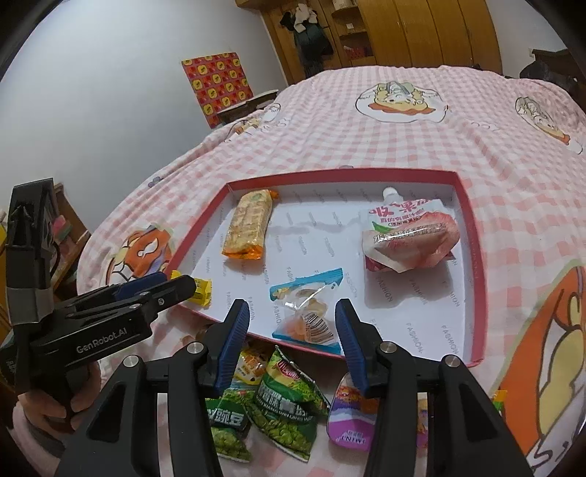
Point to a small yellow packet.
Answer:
(201,290)

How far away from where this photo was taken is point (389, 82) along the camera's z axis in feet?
1.863

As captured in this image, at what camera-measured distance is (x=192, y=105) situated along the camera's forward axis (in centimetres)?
158.4

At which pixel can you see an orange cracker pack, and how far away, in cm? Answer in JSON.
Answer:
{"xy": [251, 224], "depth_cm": 22.6}

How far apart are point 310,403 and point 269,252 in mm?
146

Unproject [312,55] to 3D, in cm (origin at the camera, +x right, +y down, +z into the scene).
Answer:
(27.1, -268.1, 231.2)

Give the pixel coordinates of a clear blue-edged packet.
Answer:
(307,308)

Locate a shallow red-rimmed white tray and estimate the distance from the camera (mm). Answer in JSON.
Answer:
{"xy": [472, 234], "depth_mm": 130}

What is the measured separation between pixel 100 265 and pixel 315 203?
454 millimetres

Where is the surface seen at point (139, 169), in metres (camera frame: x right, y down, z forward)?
(-1.143, -0.573, 1.318)

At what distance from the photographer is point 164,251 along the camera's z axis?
0.942 feet

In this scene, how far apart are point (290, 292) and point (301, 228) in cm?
9.9

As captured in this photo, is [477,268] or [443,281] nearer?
[477,268]

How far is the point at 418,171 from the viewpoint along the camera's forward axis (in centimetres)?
18.5

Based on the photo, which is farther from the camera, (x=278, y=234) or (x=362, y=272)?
(x=278, y=234)

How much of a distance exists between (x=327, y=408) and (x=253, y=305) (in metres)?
0.107

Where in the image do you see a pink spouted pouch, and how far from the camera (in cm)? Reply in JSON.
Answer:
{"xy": [410, 234], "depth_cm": 13.5}

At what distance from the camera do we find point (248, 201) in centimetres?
25.1

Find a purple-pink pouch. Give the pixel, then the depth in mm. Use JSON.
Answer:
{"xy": [348, 414], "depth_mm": 88}

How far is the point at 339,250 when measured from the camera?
0.636ft

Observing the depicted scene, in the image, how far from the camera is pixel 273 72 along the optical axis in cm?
254.4

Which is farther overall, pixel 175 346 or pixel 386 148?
pixel 386 148

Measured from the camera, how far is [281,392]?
0.107 metres
